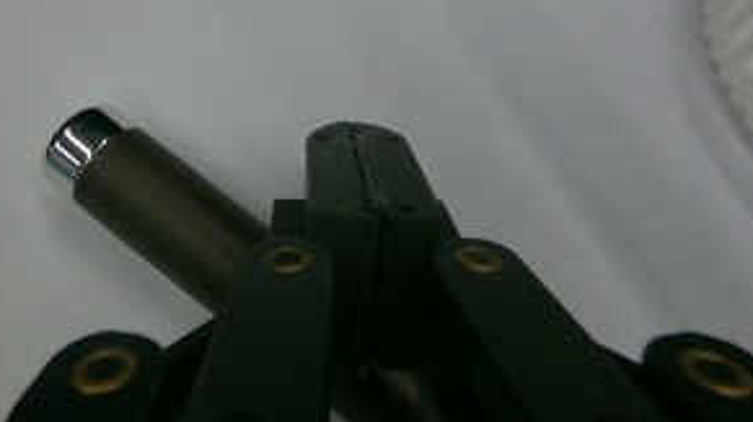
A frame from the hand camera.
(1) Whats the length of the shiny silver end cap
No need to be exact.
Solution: ~15 mm.
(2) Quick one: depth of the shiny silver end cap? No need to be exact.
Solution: ~113 mm.
